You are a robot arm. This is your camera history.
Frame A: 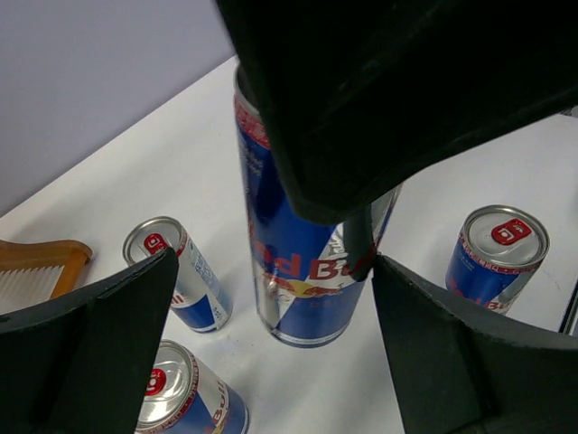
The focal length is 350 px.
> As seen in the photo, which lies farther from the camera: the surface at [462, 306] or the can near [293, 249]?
the can near [293, 249]
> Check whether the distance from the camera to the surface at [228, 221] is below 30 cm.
no
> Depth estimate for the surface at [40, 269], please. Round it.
47 cm
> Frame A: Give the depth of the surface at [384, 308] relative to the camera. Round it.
13 cm
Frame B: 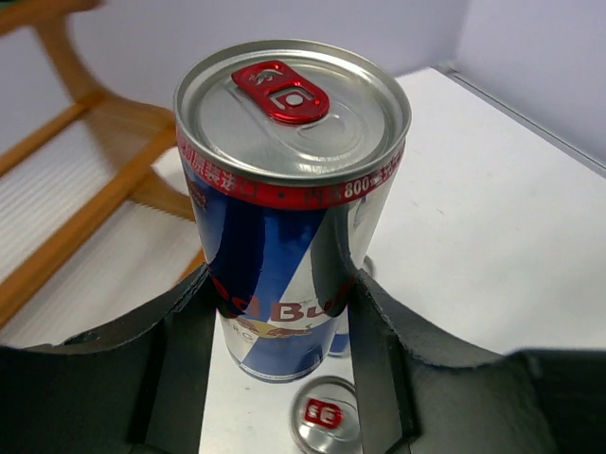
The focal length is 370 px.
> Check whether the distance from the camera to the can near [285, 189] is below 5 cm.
no
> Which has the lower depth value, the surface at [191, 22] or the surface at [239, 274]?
the surface at [239, 274]
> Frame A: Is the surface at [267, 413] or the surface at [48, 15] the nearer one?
the surface at [267, 413]
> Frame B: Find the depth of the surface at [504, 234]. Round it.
49 cm
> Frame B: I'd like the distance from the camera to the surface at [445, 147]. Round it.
61 cm
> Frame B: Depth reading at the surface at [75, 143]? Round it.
44 cm
